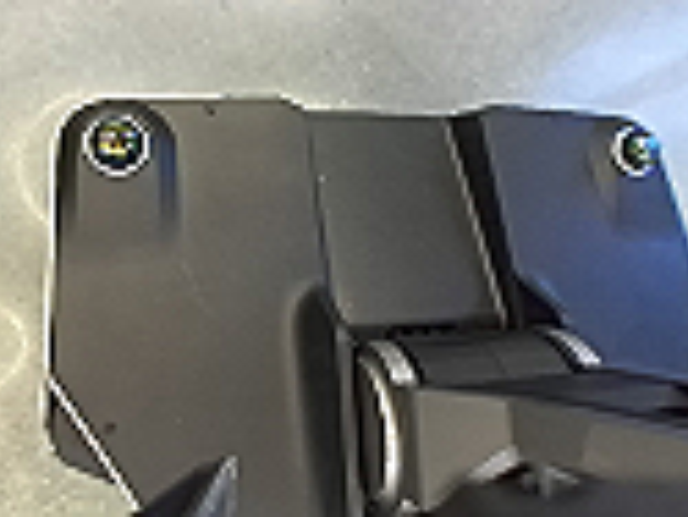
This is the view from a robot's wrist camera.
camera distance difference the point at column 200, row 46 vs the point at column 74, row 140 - 361 mm.
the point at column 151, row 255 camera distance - 406 mm.
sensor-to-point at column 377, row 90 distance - 864 mm.
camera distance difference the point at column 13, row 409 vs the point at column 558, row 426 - 389 mm.
